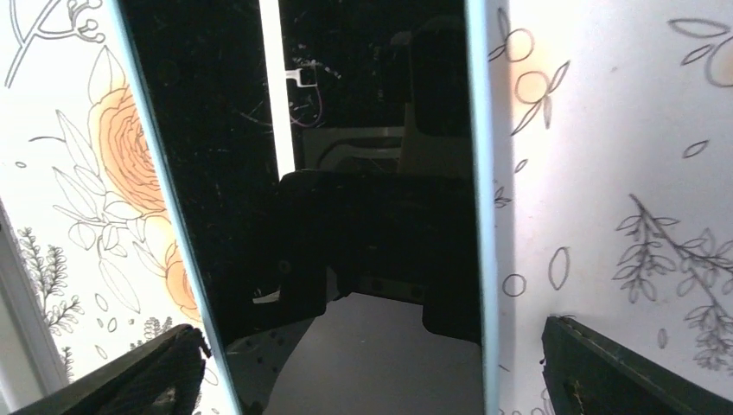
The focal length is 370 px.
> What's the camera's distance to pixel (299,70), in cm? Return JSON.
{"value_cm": 8.4}
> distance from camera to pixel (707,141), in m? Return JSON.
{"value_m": 0.076}
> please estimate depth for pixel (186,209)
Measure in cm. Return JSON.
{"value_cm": 9.1}
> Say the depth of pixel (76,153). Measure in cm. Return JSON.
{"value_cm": 10.4}
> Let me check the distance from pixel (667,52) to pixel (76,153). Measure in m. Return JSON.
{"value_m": 0.146}
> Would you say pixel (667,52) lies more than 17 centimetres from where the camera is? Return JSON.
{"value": false}
